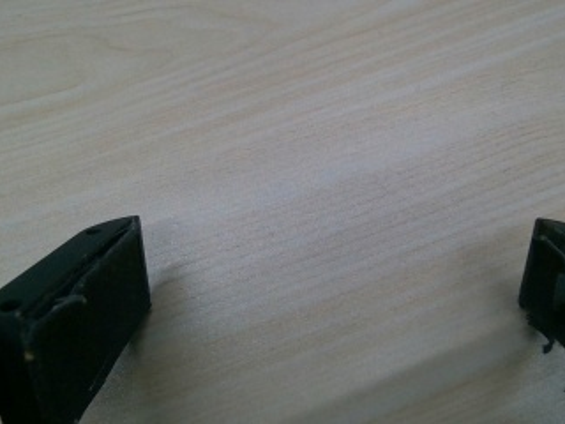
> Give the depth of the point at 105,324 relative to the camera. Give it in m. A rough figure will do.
Approximately 0.07m.
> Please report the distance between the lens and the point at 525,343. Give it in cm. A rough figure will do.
That's 9cm.
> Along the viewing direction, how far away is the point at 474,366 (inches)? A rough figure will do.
It's about 4in away.
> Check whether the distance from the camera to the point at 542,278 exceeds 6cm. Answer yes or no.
yes
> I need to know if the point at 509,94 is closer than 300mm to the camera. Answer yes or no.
yes
